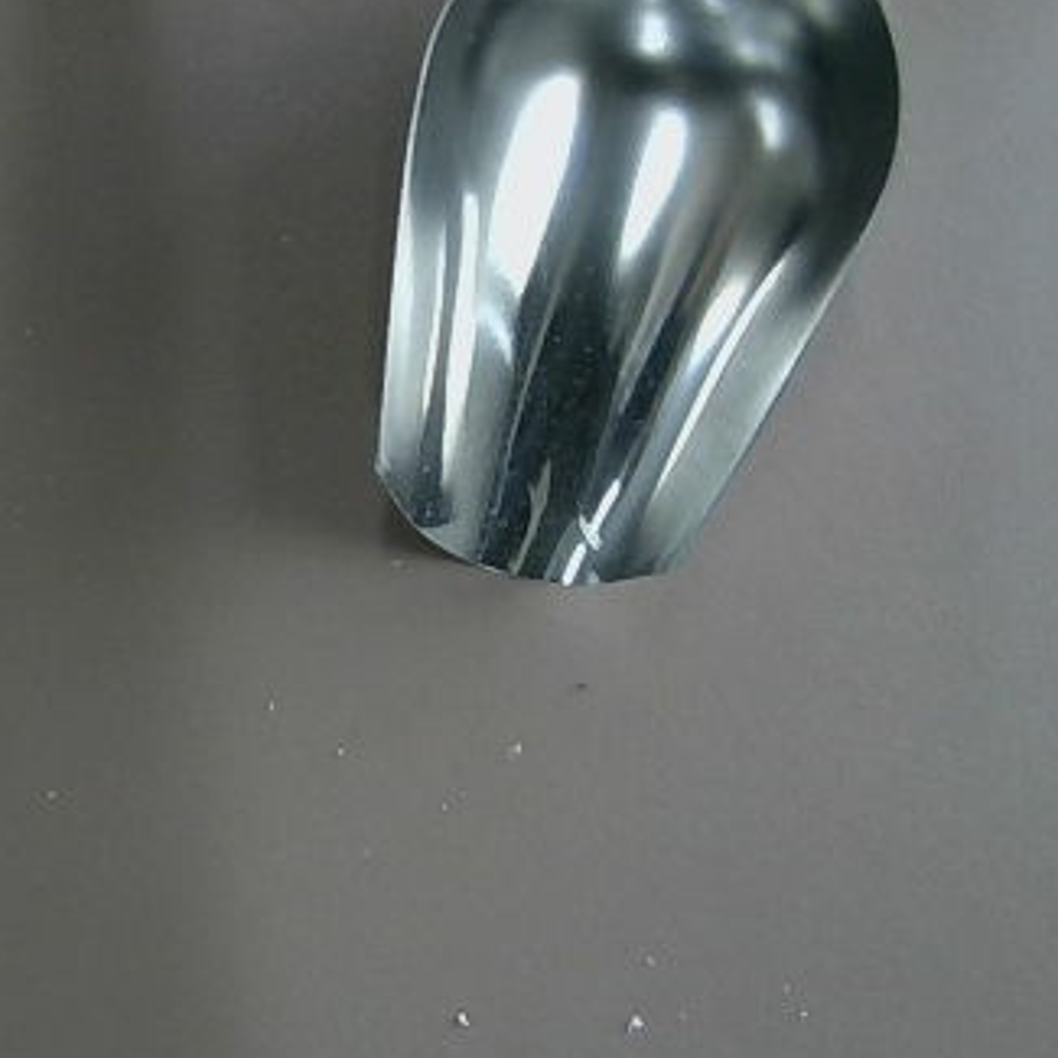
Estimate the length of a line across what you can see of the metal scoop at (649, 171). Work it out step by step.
True size ≈ 9.4 cm
Opposite edges: (415, 125), (869, 215)
Size in the image = √((869 − 415)² + (215 − 125)²) = 463 px
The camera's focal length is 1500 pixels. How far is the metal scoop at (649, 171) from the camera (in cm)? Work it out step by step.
Depth = focal length × true size ÷ size in the image = 1500 × 9.4 ÷ 463 = 30.5 cm
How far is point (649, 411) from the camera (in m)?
0.319
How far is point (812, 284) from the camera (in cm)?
31.0
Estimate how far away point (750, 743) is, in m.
0.343
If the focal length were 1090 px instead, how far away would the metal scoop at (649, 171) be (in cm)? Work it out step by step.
Depth = focal length × true size ÷ size in the image = 1090 × 9.4 ÷ 463 = 22.1 cm
